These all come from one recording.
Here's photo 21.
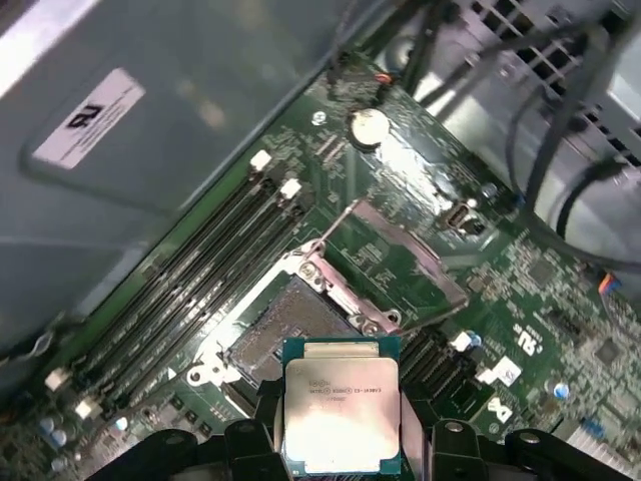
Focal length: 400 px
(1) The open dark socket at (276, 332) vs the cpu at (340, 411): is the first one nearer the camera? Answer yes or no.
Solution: No.
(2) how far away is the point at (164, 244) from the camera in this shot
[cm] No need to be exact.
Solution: Approximately 21 centimeters.
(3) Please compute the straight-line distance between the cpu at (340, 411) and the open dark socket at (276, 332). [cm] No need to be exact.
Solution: Approximately 8 centimeters.
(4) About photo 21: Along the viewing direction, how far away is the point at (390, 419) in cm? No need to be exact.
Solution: Approximately 14 centimeters.
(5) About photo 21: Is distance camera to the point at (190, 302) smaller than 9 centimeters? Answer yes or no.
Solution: No.
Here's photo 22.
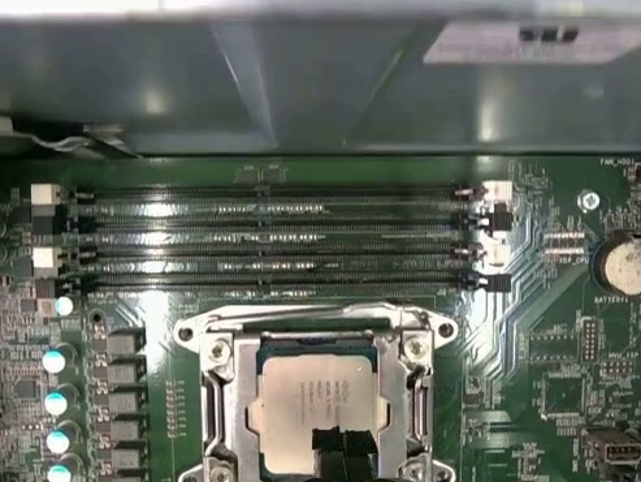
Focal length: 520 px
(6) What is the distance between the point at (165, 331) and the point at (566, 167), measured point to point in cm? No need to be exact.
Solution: Approximately 16 centimeters.
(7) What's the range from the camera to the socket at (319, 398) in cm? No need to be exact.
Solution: Approximately 18 centimeters.
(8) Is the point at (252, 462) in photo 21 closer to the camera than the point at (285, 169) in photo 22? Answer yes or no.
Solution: Yes.
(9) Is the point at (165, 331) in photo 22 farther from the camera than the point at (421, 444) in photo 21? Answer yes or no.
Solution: Yes.
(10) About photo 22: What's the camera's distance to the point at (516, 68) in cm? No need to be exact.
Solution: Approximately 9 centimeters.
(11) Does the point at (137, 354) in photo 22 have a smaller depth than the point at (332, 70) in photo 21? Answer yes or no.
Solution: Yes.
